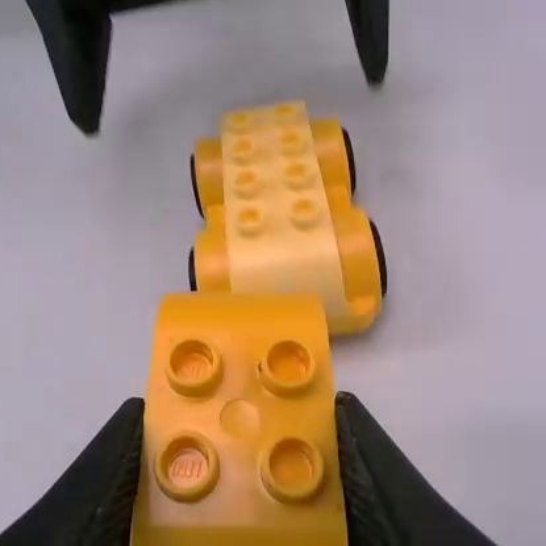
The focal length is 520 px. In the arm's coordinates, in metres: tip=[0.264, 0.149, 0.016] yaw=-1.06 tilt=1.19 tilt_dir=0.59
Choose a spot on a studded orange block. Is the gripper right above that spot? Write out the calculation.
Studded orange block: pixel (241, 417)
Where the gripper would land: (238, 425)
Gap right in the image ~ 0.003 m
Gap up in the image ~ -0.004 m
Image right, in the arm's axes = (cos(yaw), sin(yaw)) = (cos(-1.06), sin(-1.06)) = (0.489, -0.872)
Image up, in the arm's axes = (-sin(yaw), cos(yaw)) = (0.872, 0.489)
Move = gap right * image right + gap up * image up = 0.003 * (0.489, -0.872) + (-0.004) * (0.872, 0.489) = (-0.002, -0.005) m
Goal = tip + move = (0.264, 0.149) + (-0.002, -0.005) = (0.262, 0.144) m
Distance to move = sqrt((-0.002)**2 + (-0.005)**2) = 0.005 m
Lined up (within 0.02 m)? 0.005 < 0.02, so yes
